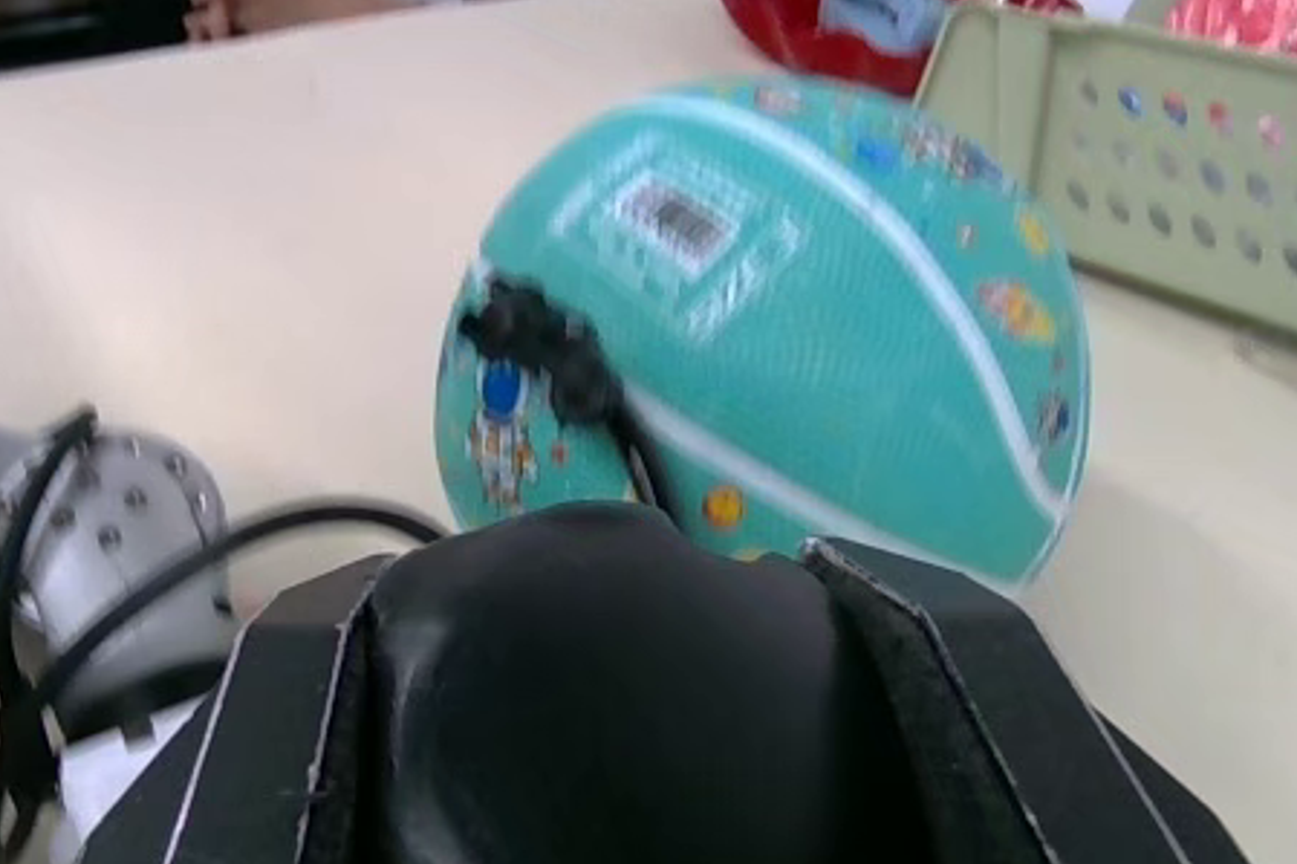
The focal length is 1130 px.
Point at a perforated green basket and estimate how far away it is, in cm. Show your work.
Location: (1240, 180)
Opposite edges: (1152, 284), (1222, 48)
Size in pixels = √((1222 - 1152)² + (284 - 48)²) = 246 px
Physical size ≈ 10.3 cm
Distance = focal length · physical size / size in pixels = 1130 · 10.3 / 246 = 47.3 cm
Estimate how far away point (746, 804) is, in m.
0.067
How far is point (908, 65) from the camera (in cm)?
69.0
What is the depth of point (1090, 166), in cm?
51.7
